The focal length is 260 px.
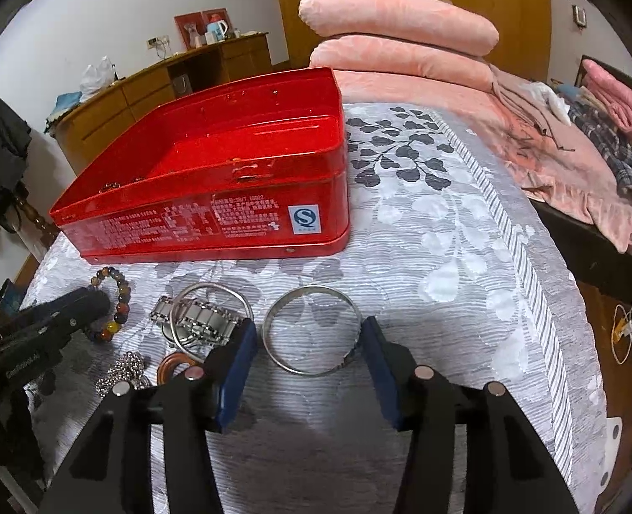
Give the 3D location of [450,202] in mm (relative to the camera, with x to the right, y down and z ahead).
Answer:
(101, -41, 173)

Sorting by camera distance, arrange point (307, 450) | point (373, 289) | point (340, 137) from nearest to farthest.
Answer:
point (307, 450)
point (340, 137)
point (373, 289)

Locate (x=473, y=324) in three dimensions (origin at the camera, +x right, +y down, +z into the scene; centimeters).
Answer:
(8.3, 3.5, 11.4)

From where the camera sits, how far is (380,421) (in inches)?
3.66

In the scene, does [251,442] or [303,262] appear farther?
[303,262]

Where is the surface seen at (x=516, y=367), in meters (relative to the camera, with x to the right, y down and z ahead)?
(0.105, 0.056, 0.094)

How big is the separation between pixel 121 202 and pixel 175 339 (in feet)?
0.288

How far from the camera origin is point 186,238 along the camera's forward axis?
0.144 meters

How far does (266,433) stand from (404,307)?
0.301 ft

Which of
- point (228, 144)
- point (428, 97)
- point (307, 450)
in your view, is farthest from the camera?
point (428, 97)

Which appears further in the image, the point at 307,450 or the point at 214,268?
the point at 214,268

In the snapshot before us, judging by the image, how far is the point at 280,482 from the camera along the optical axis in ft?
0.256

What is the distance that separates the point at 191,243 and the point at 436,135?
270mm

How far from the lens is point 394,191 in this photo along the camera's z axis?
185mm

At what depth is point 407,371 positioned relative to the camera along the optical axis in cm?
7.6

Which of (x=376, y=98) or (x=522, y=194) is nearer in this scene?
(x=522, y=194)

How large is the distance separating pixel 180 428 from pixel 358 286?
110mm

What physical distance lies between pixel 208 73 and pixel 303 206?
238.7 cm

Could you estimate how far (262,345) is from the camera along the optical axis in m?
0.121

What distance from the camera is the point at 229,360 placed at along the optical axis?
3.24 inches

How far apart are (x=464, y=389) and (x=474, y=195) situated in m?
0.164

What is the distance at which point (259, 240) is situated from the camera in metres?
0.144

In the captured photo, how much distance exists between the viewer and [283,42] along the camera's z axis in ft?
9.206
